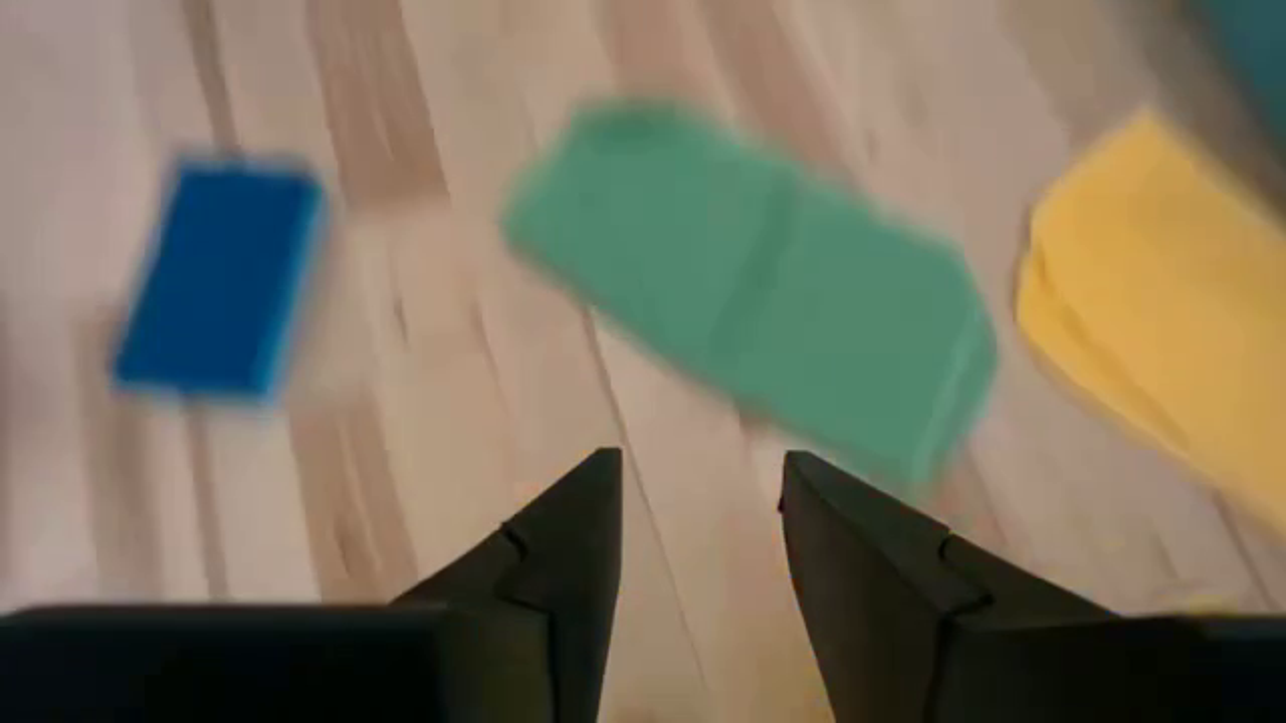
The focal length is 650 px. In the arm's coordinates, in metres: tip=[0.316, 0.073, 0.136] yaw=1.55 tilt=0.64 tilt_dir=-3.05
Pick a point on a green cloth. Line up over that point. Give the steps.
Green cloth: pixel (796, 298)
Spot straight below the gripper: (703, 518)
Gap right in the picture ~ 0.040 m
Gap up in the picture ~ 0.089 m
Picture right, in the arm's axes = (cos(yaw), sin(yaw)) = (cos(1.55), sin(1.55)) = (0.021, 1.000)
Picture up, in the arm's axes = (-sin(yaw), cos(yaw)) = (-1.000, 0.021)
Move = gap right * picture right + gap up * picture up = 0.040 * (0.021, 1.000) + 0.089 * (-1.000, 0.021) = (-0.088, 0.042) m
Target = tip + move = (0.316, 0.073) + (-0.088, 0.042) = (0.228, 0.115) m
Distance to move = sqrt((-0.088)**2 + 0.042**2) = 0.098 m
Lined up before moving (within 0.02 m)? 0.098 >= 0.02, so no
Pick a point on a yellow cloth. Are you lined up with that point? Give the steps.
Yellow cloth: pixel (1154, 270)
Spot straight below the gripper: (703, 518)
Gap right in the picture ~ 0.184 m
Gap up in the picture ~ 0.098 m
Picture right, in the arm's axes = (cos(yaw), sin(yaw)) = (cos(1.55), sin(1.55)) = (0.021, 1.000)
Picture up, in the arm's axes = (-sin(yaw), cos(yaw)) = (-1.000, 0.021)
Move = gap right * picture right + gap up * picture up = 0.184 * (0.021, 1.000) + 0.098 * (-1.000, 0.021) = (-0.094, 0.186) m
Target = tip + move = (0.316, 0.073) + (-0.094, 0.186) = (0.222, 0.259) m
Distance to move = sqrt((-0.094)**2 + 0.186**2) = 0.208 m
Lined up (within 0.02 m)? 0.208 >= 0.02, so no
